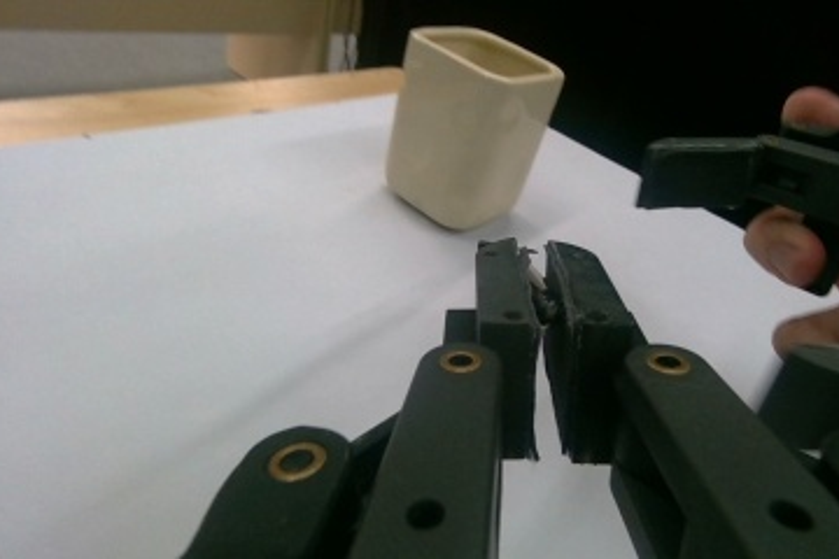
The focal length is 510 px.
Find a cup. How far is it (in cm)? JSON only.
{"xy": [476, 98], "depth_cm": 28.7}
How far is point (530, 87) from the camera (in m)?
0.29
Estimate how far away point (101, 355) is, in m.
0.20
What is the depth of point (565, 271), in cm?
10.0
